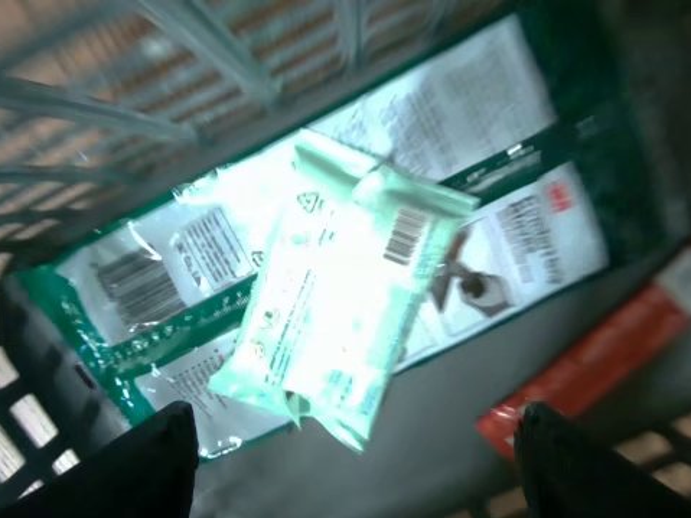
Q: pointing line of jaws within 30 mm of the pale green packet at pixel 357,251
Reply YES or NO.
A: YES.
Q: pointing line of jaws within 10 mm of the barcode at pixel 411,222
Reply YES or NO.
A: NO.
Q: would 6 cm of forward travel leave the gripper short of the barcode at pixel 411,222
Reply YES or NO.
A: YES.
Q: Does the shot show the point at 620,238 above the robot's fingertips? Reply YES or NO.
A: YES.
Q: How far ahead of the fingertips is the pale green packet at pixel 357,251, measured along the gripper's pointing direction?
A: 121 mm.
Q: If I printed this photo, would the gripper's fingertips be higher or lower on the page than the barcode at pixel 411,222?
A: Lower.
